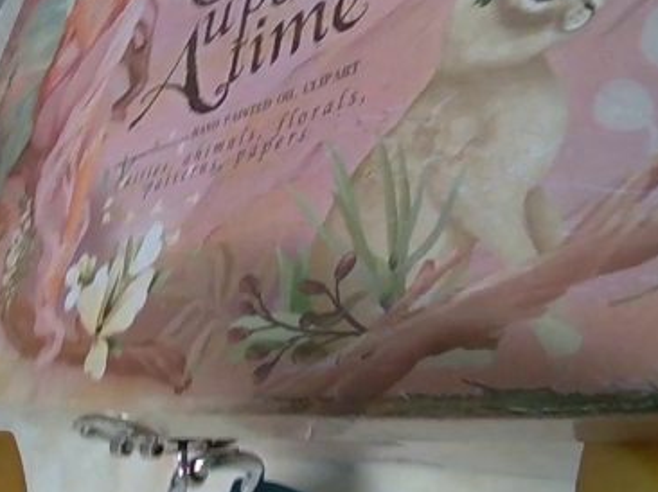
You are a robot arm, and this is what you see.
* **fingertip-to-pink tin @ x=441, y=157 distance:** 4.6 cm
